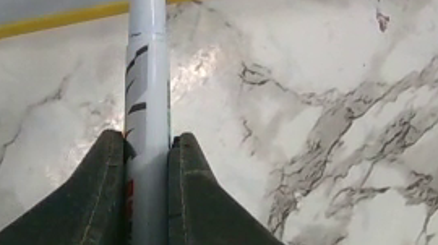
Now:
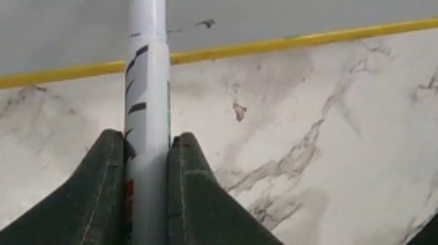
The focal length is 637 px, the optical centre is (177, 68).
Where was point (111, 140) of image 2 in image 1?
on the gripper
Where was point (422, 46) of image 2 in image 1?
out of view
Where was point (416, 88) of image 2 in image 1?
out of view
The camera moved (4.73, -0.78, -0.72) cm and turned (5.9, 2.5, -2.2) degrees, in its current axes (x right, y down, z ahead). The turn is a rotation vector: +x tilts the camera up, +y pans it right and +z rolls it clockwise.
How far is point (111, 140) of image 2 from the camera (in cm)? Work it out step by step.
Same point in image 1: it moves with the camera, so can't triangulate
Depth by eye ≈ 13.8 cm
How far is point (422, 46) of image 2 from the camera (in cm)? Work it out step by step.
Same point in image 1: out of view, so can't triangulate
Depth by eye ≈ 34.3 cm
